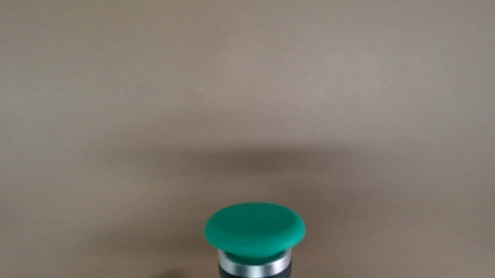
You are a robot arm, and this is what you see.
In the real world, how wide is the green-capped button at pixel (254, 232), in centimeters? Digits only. 4.1
